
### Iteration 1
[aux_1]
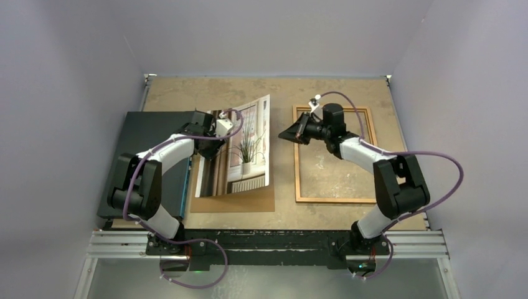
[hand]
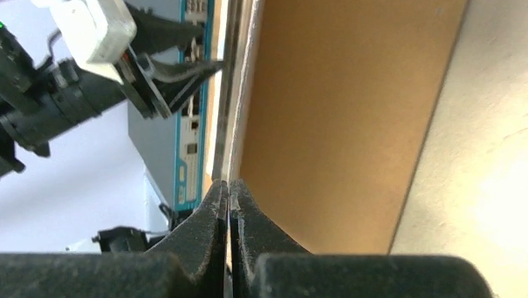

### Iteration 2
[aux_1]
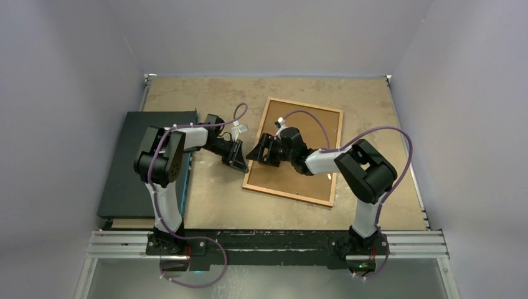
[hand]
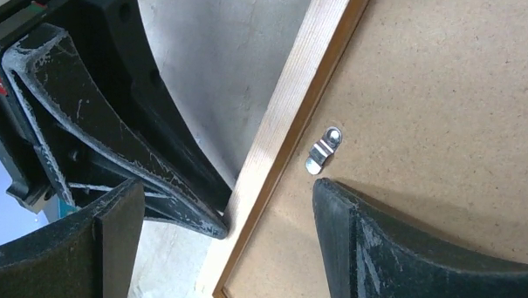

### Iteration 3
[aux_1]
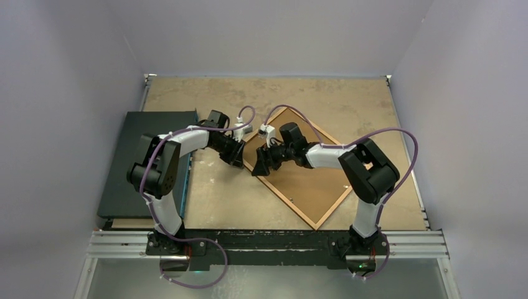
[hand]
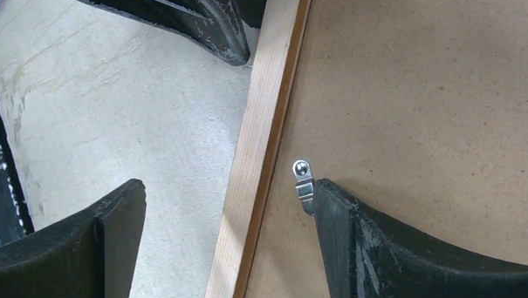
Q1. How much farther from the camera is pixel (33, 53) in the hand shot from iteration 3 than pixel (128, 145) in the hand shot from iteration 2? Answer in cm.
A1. 12 cm

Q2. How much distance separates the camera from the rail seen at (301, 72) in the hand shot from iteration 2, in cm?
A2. 14 cm

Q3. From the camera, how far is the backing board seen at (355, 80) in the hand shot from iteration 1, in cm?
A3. 27 cm

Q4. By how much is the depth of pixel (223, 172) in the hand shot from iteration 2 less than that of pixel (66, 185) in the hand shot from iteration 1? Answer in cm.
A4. 54 cm

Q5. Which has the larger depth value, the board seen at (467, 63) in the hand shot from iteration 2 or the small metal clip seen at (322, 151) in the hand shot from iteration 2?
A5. the small metal clip

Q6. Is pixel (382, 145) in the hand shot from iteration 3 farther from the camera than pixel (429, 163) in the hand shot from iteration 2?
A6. yes

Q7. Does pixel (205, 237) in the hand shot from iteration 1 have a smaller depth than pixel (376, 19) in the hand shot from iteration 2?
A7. yes

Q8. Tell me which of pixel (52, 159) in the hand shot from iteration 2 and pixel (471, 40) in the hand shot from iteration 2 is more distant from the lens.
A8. pixel (52, 159) in the hand shot from iteration 2

